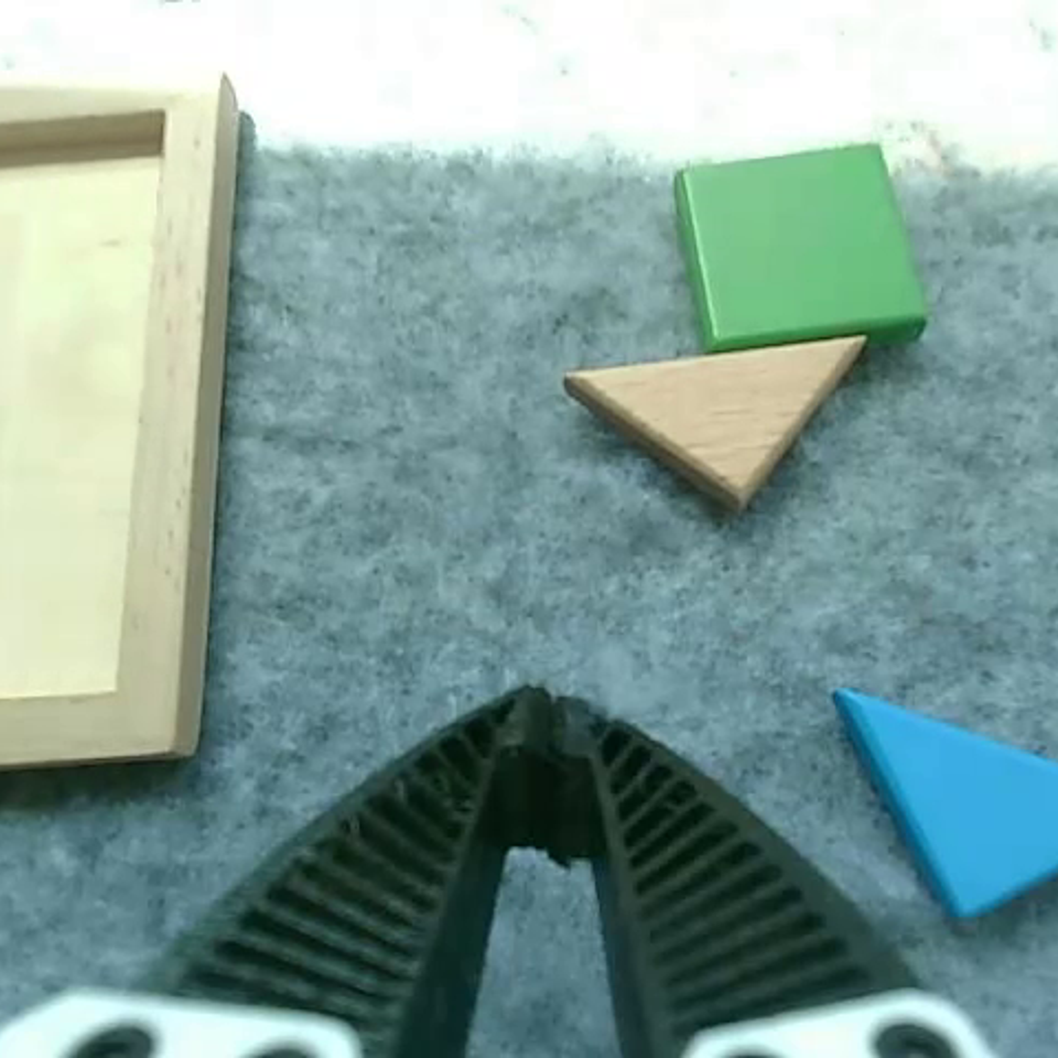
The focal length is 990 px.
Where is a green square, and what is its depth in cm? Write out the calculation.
Pixel: (796, 236)
Edges: (689, 268), (906, 239)
Apparent size = √((906 - 689)² + (268 - 239)²) = 219 px
Real size ≈ 3.5 cm
Distance = focal length × real size / apparent size = 990 × 3.5 / 219 = 15.8 cm
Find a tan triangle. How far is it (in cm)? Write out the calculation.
Pixel: (717, 417)
Edges: (713, 356), (731, 507)
Apparent size = √((731 - 713)² + (507 - 356)²) = 152 px
Real size ≈ 2.4 cm
Distance = focal length × real size / apparent size = 990 × 2.4 / 152 = 15.6 cm
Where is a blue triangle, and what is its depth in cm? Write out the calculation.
Pixel: (992, 816)
Edges: (948, 904), (1004, 747)
Apparent size = √((1004 - 948)² + (904 - 747)²) = 167 px
Real size ≈ 2.3 cm
Distance = focal length × real size / apparent size = 990 × 2.3 / 167 = 13.6 cm
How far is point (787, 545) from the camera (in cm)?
15.8
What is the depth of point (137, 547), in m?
0.16
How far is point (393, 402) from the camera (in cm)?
16.7
